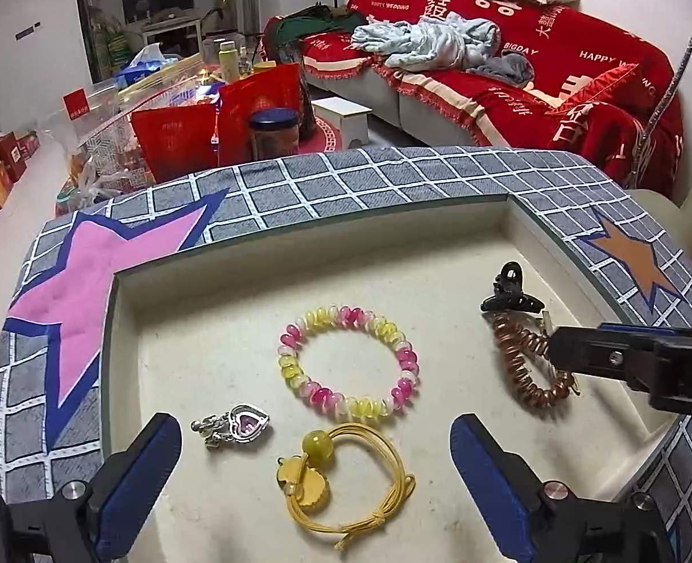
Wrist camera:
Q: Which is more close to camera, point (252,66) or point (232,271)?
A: point (232,271)
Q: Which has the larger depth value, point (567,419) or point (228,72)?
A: point (228,72)
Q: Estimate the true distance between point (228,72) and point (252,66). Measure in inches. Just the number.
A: 2.8
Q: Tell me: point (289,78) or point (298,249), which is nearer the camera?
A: point (298,249)
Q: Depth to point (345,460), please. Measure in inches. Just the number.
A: 5.6
